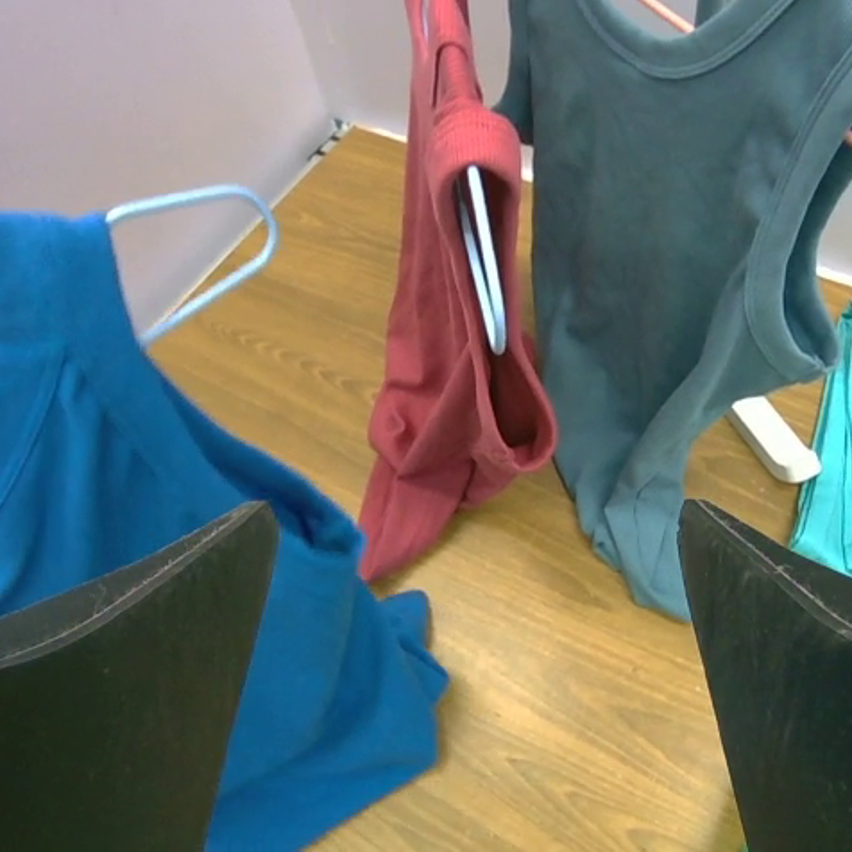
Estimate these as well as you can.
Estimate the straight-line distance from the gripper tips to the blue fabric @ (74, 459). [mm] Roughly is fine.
201 mm
